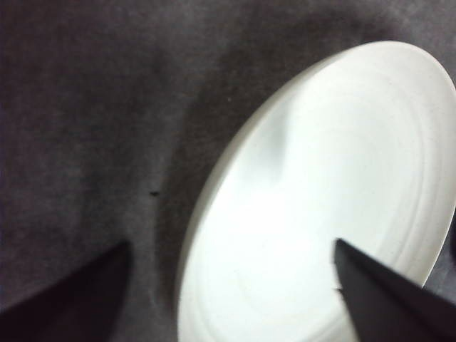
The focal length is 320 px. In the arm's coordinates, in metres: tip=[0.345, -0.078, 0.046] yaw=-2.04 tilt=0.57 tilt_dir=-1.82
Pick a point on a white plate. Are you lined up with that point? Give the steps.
White plate: at (335, 185)
Going straight down, the gripper lands at: (213, 232)
Offset right in the picture ≈ 0.078 m
Offset up in the picture ≈ 0.008 m
Picture right, in the arm's axes = (cos(yaw), sin(yaw)) = (cos(-2.04), sin(-2.04)) = (-0.452, -0.892)
Picture up, in the arm's axes = (-sin(yaw), cos(yaw)) = (0.892, -0.452)
Move = offset right · picture right + offset up · picture up = 0.078 · (-0.452, -0.892) + 0.008 · (0.892, -0.452) = (-0.028, -0.073) m
New position = tip + move = (0.345, -0.078) + (-0.028, -0.073) = (0.317, -0.151) m
Length of the move = √((-0.028)² + (-0.073)²) = 0.078 m
Lined up (within 0.02 m)? 0.078 ≥ 0.02, so no
